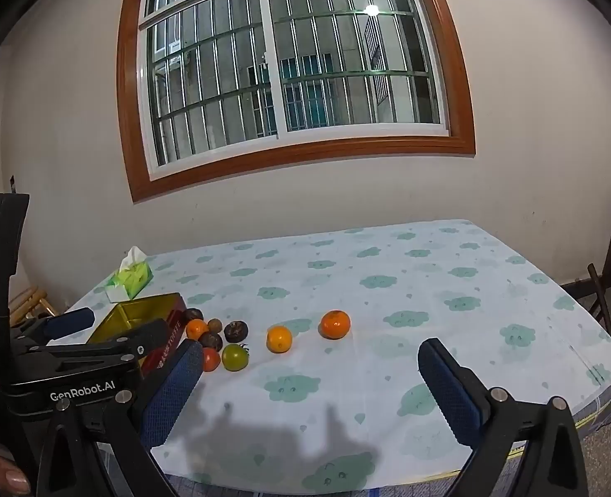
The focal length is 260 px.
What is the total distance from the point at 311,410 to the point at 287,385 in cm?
5.0

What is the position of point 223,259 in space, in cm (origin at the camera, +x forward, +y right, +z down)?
(69.8, -23.2, 3.0)

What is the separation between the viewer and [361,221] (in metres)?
0.96

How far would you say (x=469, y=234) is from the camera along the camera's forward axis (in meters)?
0.63

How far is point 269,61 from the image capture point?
857 millimetres

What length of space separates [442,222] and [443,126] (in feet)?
1.53

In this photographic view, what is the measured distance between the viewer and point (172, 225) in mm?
1054

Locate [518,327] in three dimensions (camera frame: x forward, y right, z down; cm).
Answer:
(27.3, 32.4, 11.3)

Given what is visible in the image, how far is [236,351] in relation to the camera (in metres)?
0.31

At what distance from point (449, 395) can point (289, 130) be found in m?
1.08

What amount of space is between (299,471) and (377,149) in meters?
0.93

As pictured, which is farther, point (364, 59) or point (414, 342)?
point (364, 59)

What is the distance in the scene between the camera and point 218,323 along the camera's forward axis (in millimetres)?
394

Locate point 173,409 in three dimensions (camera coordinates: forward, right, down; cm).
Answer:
(7.0, -4.8, 5.7)

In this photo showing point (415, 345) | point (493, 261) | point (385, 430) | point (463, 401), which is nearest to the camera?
point (463, 401)

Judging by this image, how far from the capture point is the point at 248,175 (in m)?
0.95

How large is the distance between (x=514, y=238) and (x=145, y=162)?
1.79 metres

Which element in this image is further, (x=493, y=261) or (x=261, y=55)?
(x=261, y=55)

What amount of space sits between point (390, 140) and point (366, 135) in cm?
10.8

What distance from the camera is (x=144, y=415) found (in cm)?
5.3

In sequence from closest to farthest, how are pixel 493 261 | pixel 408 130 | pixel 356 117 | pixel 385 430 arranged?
pixel 385 430, pixel 493 261, pixel 408 130, pixel 356 117

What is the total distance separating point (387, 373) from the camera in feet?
0.89

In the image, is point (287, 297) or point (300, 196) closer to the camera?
point (287, 297)
